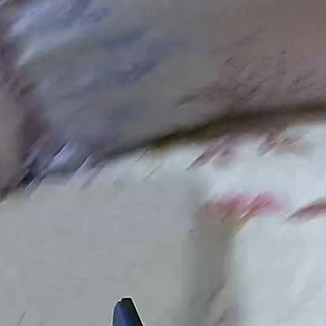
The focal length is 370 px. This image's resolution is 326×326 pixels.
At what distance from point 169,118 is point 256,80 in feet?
0.255

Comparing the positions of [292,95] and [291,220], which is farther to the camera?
[292,95]

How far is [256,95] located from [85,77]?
13.5 centimetres

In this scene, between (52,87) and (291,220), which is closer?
(291,220)

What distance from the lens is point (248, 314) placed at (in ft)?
0.597

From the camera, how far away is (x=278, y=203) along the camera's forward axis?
0.232 m

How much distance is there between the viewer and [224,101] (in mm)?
291

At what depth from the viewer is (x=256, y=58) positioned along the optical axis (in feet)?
0.869

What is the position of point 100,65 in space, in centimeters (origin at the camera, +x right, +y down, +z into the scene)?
(-4.6, -7.7, 28.4)

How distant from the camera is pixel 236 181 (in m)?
0.257

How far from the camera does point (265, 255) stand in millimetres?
207

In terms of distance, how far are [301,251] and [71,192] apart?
0.577 feet

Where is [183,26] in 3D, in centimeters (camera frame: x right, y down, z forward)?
(2.0, -9.7, 25.6)

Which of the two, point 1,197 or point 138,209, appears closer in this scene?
point 138,209

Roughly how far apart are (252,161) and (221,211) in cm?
5.1

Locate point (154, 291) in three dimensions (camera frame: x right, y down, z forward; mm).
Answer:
(-3, 68, 190)

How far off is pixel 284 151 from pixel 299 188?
0.038m

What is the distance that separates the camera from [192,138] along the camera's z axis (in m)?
0.311

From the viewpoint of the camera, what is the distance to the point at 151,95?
0.963 ft

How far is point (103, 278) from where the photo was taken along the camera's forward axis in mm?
203

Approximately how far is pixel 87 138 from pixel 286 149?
0.168 metres
